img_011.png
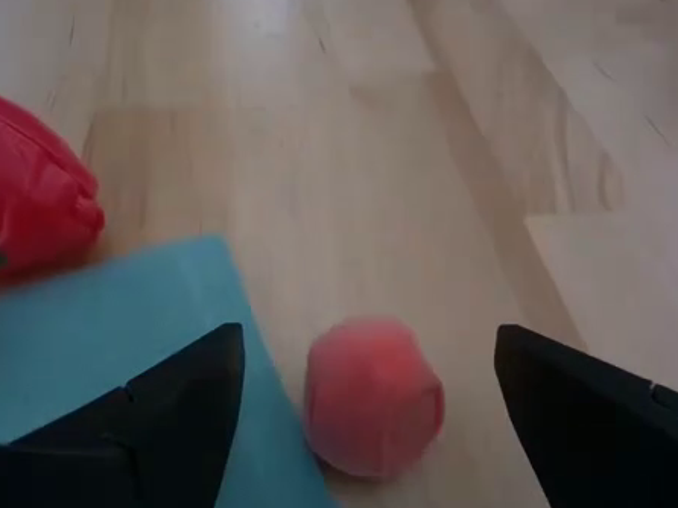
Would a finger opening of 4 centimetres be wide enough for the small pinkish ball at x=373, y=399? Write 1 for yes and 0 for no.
1

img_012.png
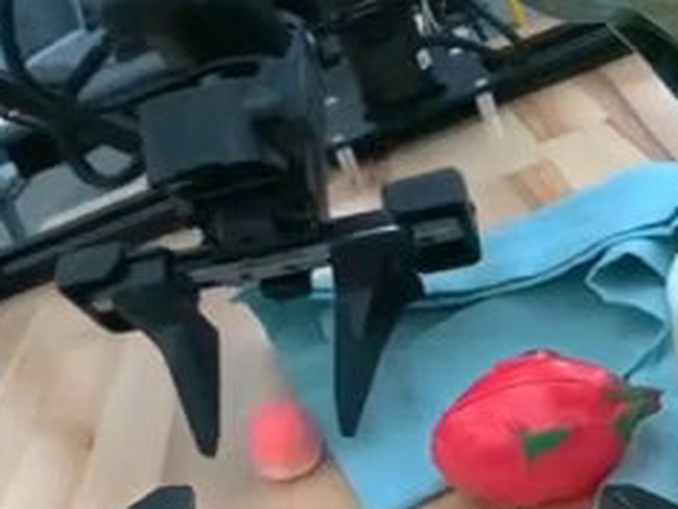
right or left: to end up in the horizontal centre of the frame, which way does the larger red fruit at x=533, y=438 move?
left

